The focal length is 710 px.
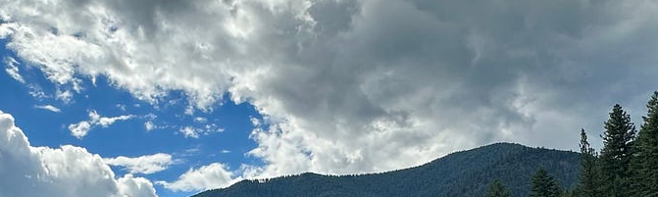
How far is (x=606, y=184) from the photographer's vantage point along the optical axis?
72.6 m

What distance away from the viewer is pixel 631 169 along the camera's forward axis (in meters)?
70.2

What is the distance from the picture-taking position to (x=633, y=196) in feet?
226

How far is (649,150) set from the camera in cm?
6589
